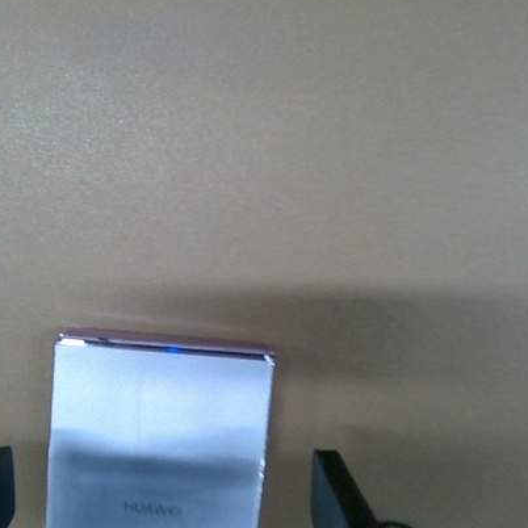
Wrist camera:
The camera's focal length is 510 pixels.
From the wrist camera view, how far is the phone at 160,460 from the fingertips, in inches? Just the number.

0.5

